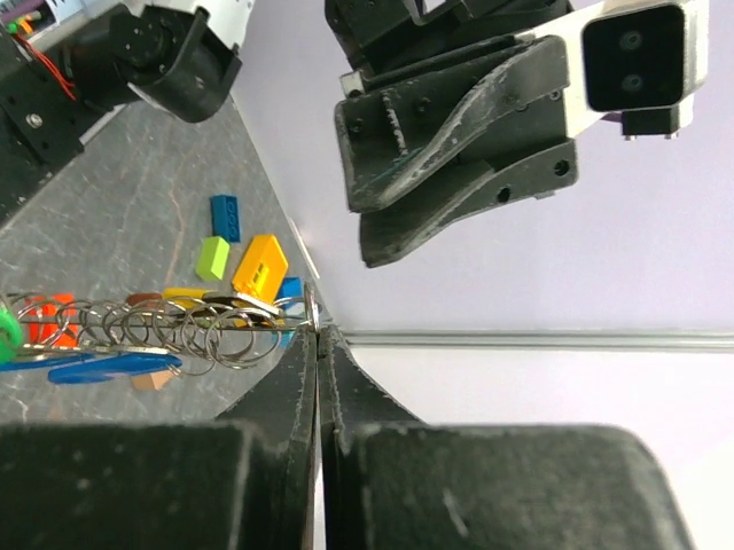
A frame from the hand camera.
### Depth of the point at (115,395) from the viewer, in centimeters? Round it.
About 46cm

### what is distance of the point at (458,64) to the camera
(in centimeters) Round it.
About 22cm

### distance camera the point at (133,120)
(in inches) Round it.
About 20in

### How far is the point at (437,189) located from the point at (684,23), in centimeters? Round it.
About 12cm

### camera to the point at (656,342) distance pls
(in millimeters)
About 965mm

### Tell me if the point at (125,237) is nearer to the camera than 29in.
Yes

